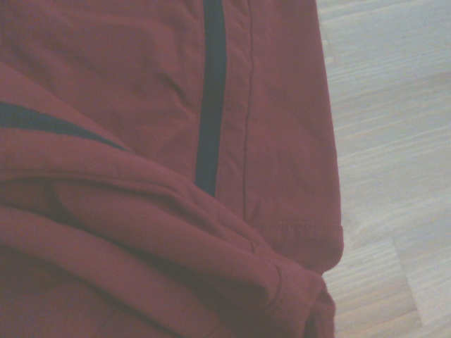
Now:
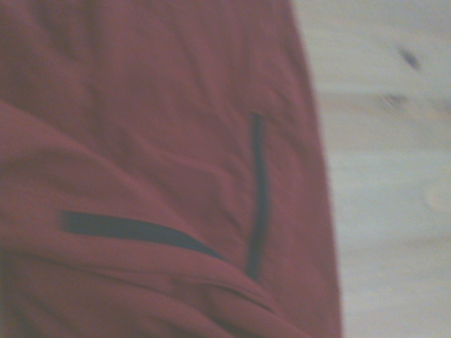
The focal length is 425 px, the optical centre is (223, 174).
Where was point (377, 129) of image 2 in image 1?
out of view
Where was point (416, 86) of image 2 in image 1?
out of view
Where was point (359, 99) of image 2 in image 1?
out of view
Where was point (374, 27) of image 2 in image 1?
out of view
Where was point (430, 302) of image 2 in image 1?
out of view
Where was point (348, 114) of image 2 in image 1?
out of view
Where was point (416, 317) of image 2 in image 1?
out of view
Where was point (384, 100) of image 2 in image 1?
out of view
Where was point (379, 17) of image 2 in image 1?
out of view
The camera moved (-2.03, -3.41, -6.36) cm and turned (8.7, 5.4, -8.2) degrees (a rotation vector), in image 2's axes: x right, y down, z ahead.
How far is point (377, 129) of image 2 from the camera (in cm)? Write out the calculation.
Same point in image 1: out of view, so can't triangulate
Depth by eye ≈ 33.7 cm
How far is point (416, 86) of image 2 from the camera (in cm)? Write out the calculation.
Same point in image 1: out of view, so can't triangulate
Depth by eye ≈ 36.7 cm
